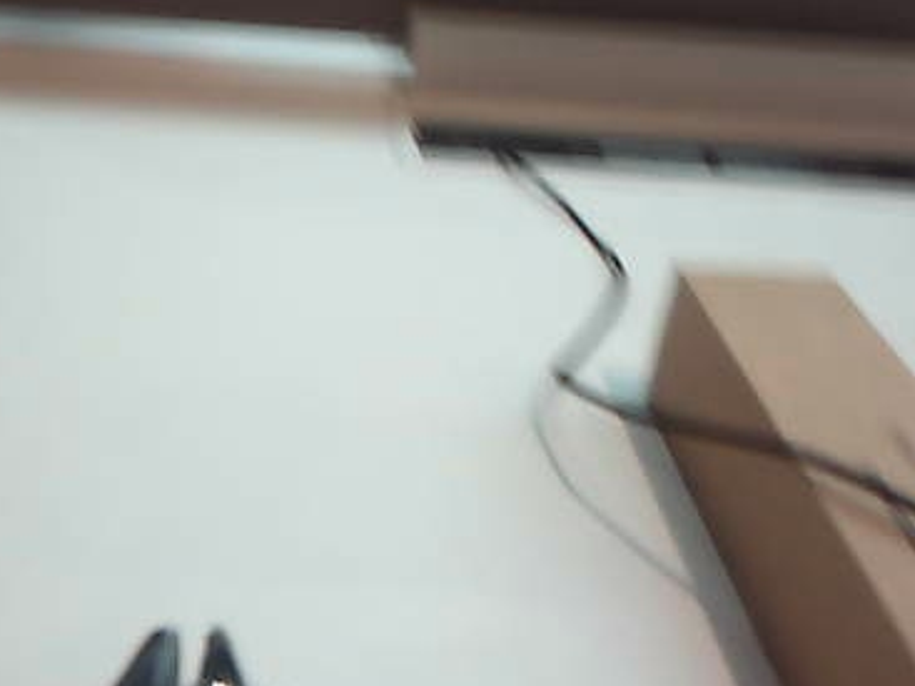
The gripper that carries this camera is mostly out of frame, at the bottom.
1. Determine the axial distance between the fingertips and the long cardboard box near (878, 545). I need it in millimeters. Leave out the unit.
182
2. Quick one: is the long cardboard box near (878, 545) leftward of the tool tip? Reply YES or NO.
NO.
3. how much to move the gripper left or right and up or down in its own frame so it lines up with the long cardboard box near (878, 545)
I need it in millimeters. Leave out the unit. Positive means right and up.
177, -165
